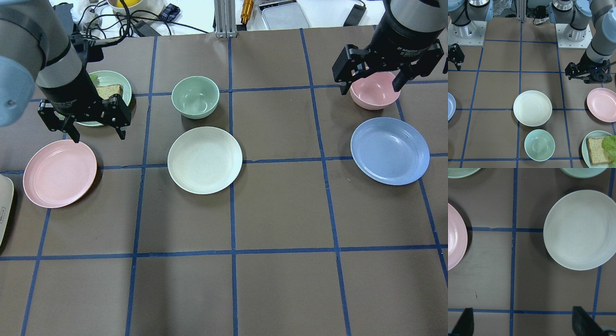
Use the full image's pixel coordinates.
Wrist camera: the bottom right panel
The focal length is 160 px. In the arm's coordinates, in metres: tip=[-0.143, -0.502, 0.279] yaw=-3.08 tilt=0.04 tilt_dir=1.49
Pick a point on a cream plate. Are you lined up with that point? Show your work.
Cream plate: pixel (581, 229)
Going straight down, the gripper lands at: (514, 256)
Gap right in the picture ≈ 0.176 m
Gap up in the picture ≈ 0.071 m
Picture right, in the arm's axes = (cos(yaw), sin(yaw)) = (cos(-3.08), sin(-3.08)) = (-0.998, -0.062)
Picture up, in the arm's axes = (-sin(yaw), cos(yaw)) = (0.062, -0.998)
Move = gap right × picture right + gap up × picture up = 0.176 × (-0.998, -0.062) + 0.071 × (0.062, -0.998) = (-0.171, -0.082) m
Goal = tip + move = (-0.143, -0.502) + (-0.171, -0.082) = (-0.314, -0.584) m
Distance to move = √((-0.171)² + (-0.082)²) = 0.190 m
Lined up (within 0.02 m)? 0.190 ≥ 0.02, so no
